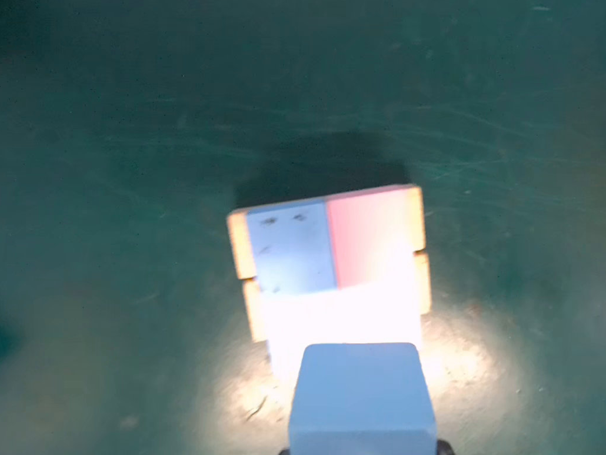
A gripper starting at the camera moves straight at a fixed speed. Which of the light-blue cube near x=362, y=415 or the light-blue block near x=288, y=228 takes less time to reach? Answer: The light-blue cube
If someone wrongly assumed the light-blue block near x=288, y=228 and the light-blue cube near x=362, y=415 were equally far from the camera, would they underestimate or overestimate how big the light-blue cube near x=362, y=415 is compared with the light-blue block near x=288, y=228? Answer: Overestimate
